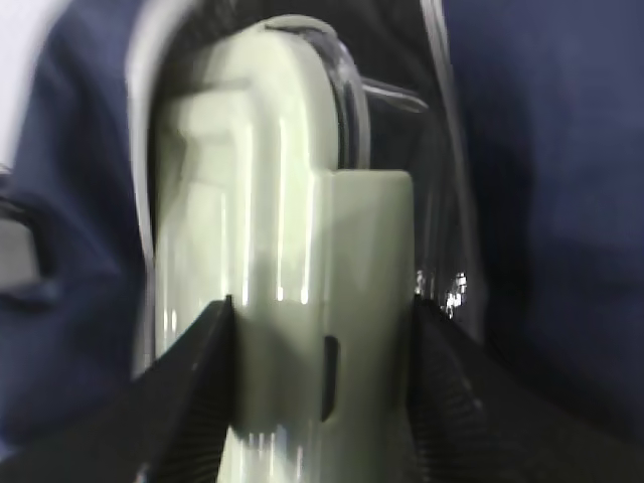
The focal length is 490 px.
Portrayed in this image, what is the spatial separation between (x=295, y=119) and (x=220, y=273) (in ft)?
0.14

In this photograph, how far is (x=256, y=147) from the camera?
3.92 inches

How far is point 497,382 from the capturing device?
8.0cm

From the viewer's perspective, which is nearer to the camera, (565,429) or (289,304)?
(565,429)

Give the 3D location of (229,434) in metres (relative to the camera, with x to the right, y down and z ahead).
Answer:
(-0.021, 0.046, 0.109)

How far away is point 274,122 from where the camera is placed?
9.8 centimetres

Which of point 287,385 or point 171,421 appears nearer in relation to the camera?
point 171,421

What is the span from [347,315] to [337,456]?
1.04 inches

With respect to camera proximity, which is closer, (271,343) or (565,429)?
(565,429)

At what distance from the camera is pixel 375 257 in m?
0.10

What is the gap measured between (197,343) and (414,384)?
4.5 centimetres

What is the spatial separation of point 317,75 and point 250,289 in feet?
0.15

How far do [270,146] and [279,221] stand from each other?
15 mm

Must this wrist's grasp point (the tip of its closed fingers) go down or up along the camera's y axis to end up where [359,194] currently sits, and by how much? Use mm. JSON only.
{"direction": "up", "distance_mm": 31}

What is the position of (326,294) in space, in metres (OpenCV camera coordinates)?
(0.000, 0.013, 0.092)

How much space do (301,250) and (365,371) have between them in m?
0.03

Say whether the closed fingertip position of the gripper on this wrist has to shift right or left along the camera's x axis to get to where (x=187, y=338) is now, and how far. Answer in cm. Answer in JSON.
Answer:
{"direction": "left", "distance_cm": 2.5}

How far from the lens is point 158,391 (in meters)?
0.08

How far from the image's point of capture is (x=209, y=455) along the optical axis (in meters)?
0.09

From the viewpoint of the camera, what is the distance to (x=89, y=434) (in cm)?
6.6

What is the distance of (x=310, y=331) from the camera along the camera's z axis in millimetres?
92

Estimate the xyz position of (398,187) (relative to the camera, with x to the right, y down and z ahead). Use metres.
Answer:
(0.015, -0.007, 0.097)

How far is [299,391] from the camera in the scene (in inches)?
3.69

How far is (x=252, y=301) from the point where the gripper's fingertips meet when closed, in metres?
0.03

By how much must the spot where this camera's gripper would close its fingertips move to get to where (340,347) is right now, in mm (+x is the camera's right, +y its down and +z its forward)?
(4, -2, -29)
